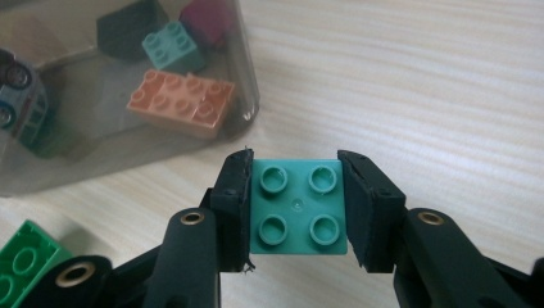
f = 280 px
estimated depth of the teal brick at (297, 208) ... 9.3cm
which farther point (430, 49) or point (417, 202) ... point (430, 49)
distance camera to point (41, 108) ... 20.1cm
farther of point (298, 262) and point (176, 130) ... point (176, 130)
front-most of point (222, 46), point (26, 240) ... point (26, 240)
